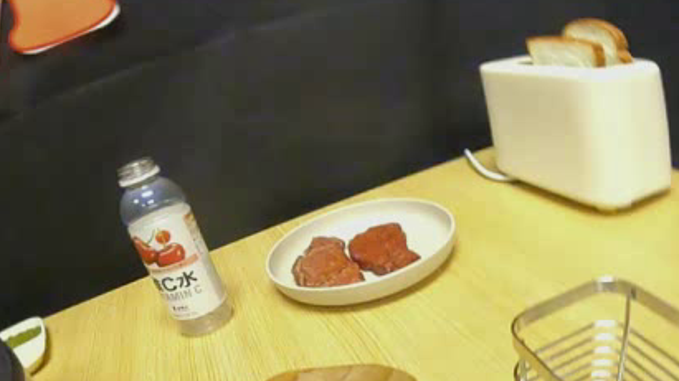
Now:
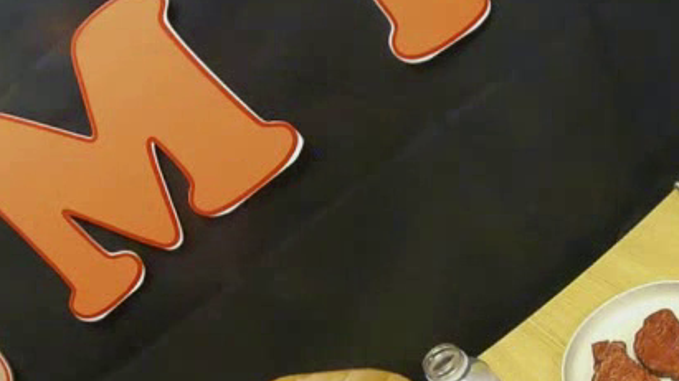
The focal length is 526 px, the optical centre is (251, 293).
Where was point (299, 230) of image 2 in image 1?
[87, 85]
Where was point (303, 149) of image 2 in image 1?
[115, 18]
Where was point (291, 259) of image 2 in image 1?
[71, 108]
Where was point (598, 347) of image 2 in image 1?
[318, 239]
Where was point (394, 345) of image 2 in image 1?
hidden
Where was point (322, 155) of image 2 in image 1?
[132, 29]
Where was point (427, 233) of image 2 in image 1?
[197, 117]
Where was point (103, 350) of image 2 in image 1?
out of view
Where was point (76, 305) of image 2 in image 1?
out of view
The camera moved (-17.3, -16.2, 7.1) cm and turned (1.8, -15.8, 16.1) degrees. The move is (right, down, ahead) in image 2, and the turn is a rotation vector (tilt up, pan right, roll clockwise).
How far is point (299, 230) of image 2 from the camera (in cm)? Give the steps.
Match in image 1: (87, 85)
Lens distortion: too large to triangulate
Depth ≈ 61.3 cm
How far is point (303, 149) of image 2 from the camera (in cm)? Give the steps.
Match in image 1: (115, 18)
Lens distortion: too large to triangulate
Depth ≈ 57.4 cm
